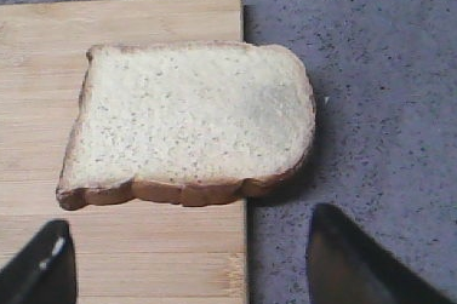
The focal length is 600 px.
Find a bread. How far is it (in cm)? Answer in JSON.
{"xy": [200, 122], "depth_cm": 33.5}
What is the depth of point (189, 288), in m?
0.292
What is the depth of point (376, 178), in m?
0.336
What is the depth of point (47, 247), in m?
0.100
